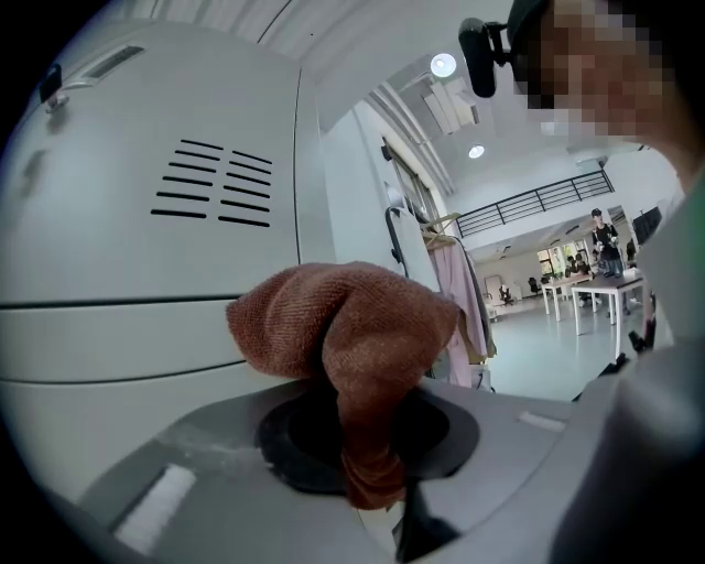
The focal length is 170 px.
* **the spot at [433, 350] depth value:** 6.2 centimetres
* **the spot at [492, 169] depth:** 341.8 centimetres
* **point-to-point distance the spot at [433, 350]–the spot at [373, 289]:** 3.6 centimetres
